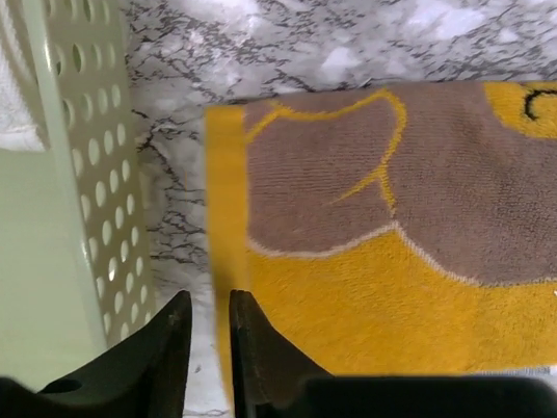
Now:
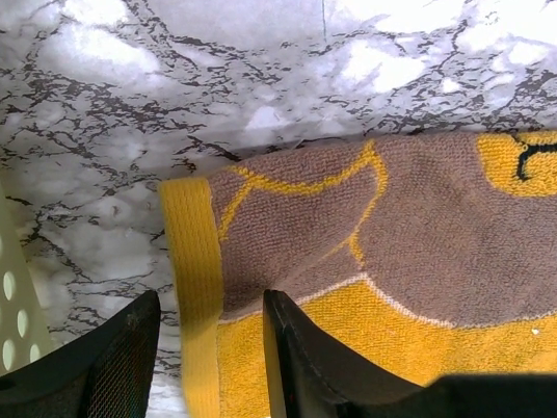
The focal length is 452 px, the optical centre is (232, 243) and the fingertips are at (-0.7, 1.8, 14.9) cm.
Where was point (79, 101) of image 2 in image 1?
[195, 35]
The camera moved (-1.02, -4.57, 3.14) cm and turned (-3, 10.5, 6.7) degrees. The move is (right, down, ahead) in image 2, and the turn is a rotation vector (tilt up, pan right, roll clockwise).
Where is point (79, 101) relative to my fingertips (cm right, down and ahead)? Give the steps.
In image 1: (195, 35)
Lens distortion: small
Corrected for the turn = (195, 35) rotated by (3, -10.5, -6.7) degrees = (80, 8)
Disparity in y = 8 − 101 = -93 px
Pixels from centre = 8 − 243 = -235 px
Depth = (focal length × move down − pixels from centre × move ahead) / disparity = (452 × (-4.57) − (-235) × 3.14) / (-93) = (-2065.64 − (-737.9)) / (-93) = -1327.74 / (-93) = 14.3 cm
Right of the camera = (x − centre x) × depth / focal length = (79 − 232) × 14.3 / 452 = -4.8 cm
Down from the camera = (y − centre y) × depth / focal length = (101 − 243) × 14.3 / 452 = -4.5 cm
From the fingertips = (right, down, depth) − fingertips = (-4.8, -4.5, 14.3) − (-0.7, 1.8, 14.9) = (-4.1, -6.3, -0.6) cm
Is that point where the fingertips would close? no
